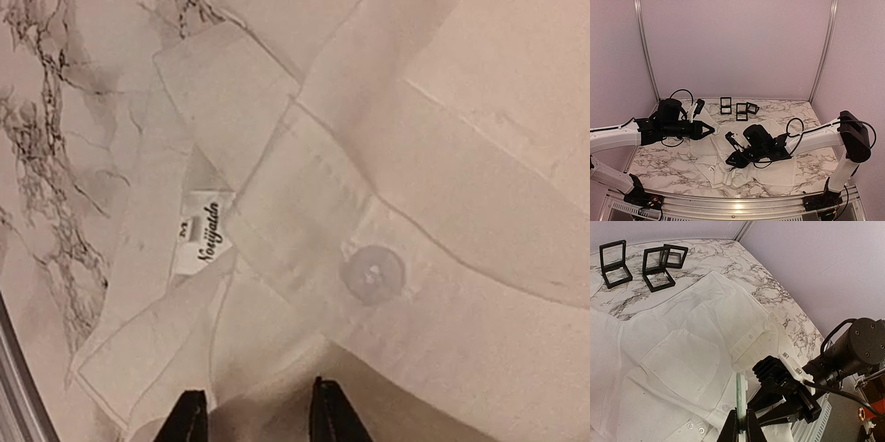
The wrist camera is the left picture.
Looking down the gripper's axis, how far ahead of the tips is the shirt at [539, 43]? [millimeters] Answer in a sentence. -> Measured along the approach axis, the fingertips are short of the shirt at [539, 43] by 49 millimeters.
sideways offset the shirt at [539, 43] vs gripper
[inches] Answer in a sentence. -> The side-to-side move that centers the gripper on the shirt at [539, 43] is 3.0 inches to the right.
